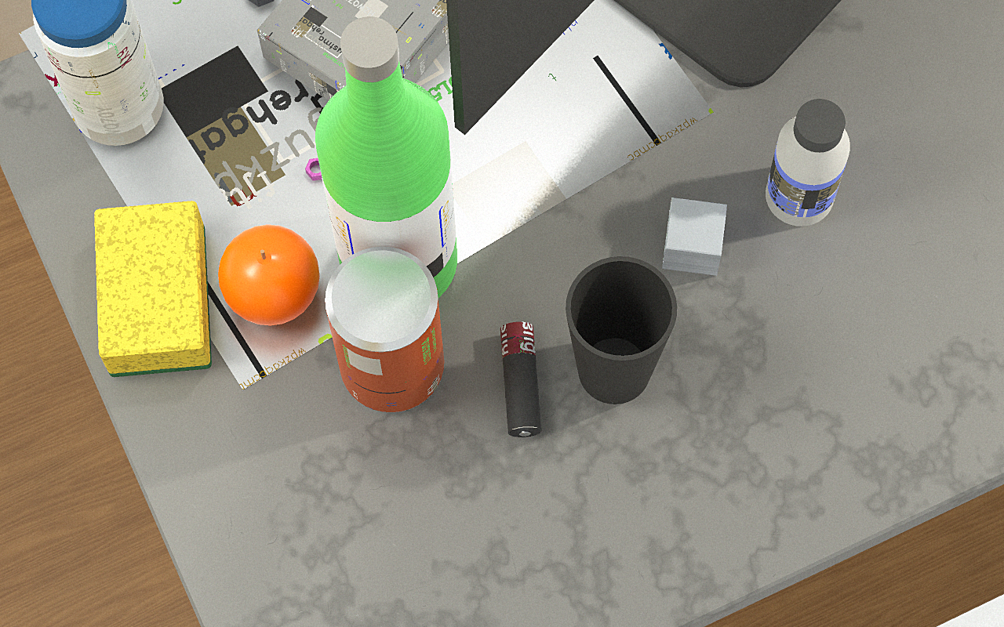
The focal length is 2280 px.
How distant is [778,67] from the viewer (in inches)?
59.58

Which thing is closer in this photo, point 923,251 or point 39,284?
point 923,251

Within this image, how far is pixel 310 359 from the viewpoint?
1.449m

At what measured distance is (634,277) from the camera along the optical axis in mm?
1367

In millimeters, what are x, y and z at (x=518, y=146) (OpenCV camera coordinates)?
(11, -109, 1499)

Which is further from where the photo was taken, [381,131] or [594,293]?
[594,293]

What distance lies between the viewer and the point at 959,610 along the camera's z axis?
7.331ft

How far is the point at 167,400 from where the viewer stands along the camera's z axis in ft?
4.726

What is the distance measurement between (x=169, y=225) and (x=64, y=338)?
0.940m

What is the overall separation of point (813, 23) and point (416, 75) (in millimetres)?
267

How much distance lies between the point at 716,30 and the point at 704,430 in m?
0.276

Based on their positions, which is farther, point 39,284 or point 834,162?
point 39,284

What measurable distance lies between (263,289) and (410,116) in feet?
0.665

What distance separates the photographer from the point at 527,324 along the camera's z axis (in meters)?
1.436

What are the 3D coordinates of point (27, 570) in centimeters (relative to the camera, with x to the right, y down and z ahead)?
(-46.9, 25.5, 225.7)

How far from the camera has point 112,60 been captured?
1.392m

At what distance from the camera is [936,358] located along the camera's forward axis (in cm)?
144.6

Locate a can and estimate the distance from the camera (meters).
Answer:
(386, 328), 1.326 meters
